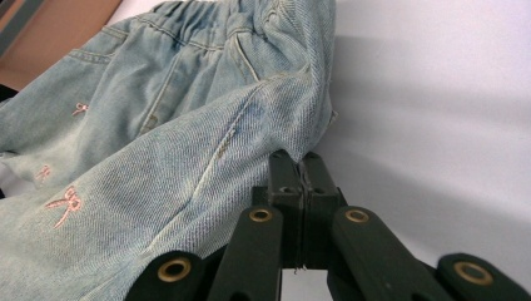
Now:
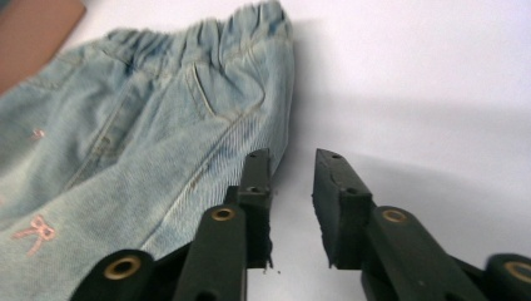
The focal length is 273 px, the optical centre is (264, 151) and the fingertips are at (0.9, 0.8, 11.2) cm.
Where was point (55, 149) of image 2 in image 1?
[107, 126]
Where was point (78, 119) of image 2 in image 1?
[128, 97]
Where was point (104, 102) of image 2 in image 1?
[153, 79]
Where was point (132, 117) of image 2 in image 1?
[179, 94]
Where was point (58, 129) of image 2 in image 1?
[107, 105]
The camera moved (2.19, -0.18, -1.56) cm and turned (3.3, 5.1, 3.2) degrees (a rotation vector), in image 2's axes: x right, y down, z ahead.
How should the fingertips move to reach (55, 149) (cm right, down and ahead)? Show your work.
In image 1: (107, 126)
Lens distortion: small, but there's too little parallax to triangulate reliably
Estimated depth: about 22.3 cm
Right of the camera: about -17.3 cm
Down from the camera: about -0.1 cm
Offset = (right, down, depth) - fingertips = (-17.3, -0.1, 22.3) - (0.9, 0.8, 11.2) = (-18.2, -0.9, 11.1) cm
Between the fingers? no
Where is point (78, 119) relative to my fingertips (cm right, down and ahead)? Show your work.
In image 1: (128, 97)
Lens distortion: small, but there's too little parallax to triangulate reliably
Estimated depth: about 23.1 cm
Right of the camera: about -16.0 cm
Down from the camera: about -2.7 cm
Offset = (right, down, depth) - fingertips = (-16.0, -2.7, 23.1) - (0.9, 0.8, 11.2) = (-16.9, -3.5, 11.9) cm
Between the fingers? no
